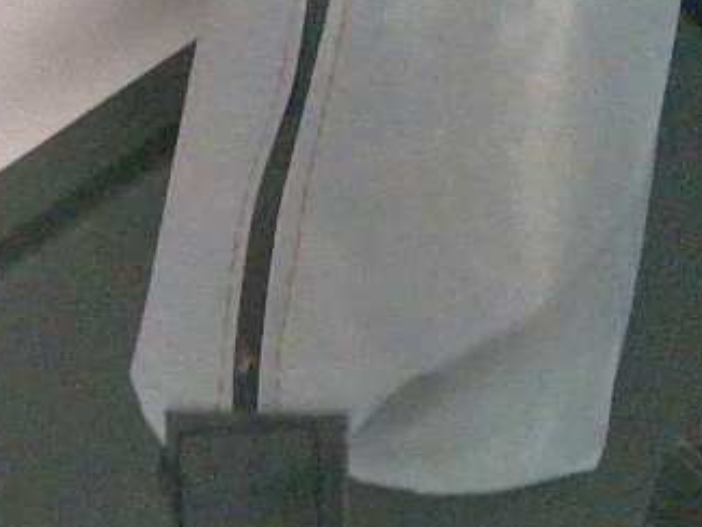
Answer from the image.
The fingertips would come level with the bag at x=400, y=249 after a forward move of 2.4 inches.
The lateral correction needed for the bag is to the right.
